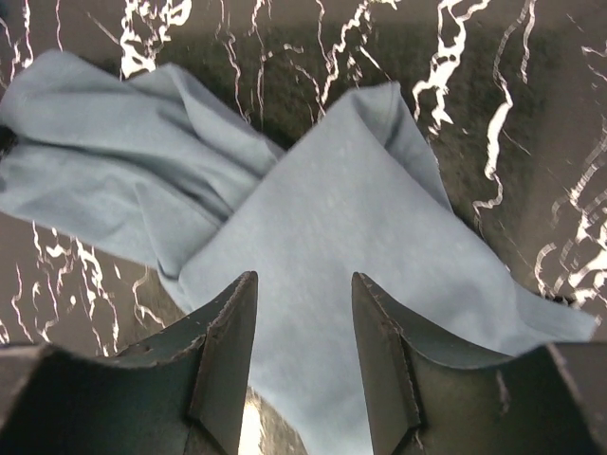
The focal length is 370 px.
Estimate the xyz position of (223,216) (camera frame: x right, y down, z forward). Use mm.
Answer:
(-60, -11, 267)

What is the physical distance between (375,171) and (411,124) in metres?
0.050

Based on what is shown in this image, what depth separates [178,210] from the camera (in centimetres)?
26.8

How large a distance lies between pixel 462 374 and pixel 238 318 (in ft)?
0.251

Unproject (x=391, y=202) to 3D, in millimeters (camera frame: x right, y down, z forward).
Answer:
(51, -18, 224)

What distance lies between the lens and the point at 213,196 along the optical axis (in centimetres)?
27.0

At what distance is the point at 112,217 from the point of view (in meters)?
0.292

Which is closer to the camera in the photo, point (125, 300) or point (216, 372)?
point (216, 372)

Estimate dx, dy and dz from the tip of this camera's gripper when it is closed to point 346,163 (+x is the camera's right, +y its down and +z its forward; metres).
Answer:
(0.026, -0.061, 0.079)

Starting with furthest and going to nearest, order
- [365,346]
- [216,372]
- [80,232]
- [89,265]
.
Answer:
[89,265] > [80,232] > [365,346] > [216,372]

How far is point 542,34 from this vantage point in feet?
0.749

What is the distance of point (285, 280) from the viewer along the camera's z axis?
9.93 inches

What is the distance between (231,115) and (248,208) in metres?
0.065

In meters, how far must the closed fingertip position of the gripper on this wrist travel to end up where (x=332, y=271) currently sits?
0.099

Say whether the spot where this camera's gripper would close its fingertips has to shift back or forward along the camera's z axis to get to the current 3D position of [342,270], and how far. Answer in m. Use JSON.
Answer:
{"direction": "forward", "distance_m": 0.096}

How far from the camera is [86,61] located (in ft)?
0.925

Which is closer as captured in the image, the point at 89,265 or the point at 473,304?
the point at 473,304

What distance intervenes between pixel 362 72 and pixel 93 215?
0.235 metres

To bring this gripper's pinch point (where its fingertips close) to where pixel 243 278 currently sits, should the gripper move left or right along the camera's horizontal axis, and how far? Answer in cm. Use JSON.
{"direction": "left", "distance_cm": 2.1}

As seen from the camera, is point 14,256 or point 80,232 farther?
point 14,256

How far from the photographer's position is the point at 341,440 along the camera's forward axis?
9.23 inches

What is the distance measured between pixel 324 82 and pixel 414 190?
0.100 m

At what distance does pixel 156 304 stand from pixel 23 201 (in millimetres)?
140

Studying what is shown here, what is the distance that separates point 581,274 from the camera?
0.260m

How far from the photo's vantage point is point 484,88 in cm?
24.1

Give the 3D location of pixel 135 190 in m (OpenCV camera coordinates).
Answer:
(-0.125, -0.030, 0.269)

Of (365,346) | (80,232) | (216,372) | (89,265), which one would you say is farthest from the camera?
(89,265)
